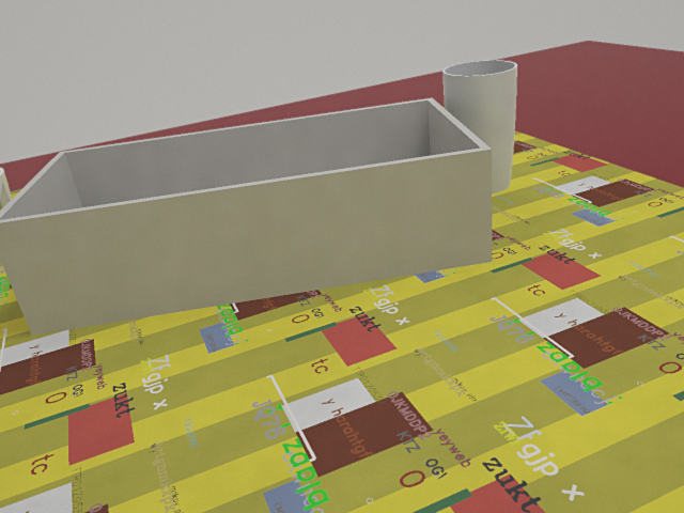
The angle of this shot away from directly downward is 63 deg.
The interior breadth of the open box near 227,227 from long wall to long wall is 14.7 cm.
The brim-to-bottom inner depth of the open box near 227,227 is 7.9 cm.
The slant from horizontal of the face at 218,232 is 90 deg.
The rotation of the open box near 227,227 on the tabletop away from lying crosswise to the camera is 7 deg.
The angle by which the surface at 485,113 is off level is 89 deg.
